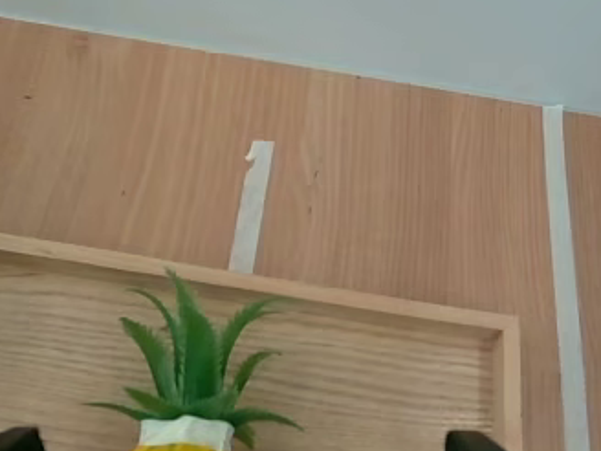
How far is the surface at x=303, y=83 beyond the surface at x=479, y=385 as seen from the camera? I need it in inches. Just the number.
3.8
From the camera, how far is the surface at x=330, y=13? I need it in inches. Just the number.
15.2
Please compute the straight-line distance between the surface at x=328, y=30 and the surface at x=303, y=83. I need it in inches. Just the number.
1.3
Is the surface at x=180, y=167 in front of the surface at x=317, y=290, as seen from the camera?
no
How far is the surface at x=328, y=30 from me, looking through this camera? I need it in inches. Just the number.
15.6
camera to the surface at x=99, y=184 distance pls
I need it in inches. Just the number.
14.5
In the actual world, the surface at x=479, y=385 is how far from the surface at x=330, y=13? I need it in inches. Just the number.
8.2
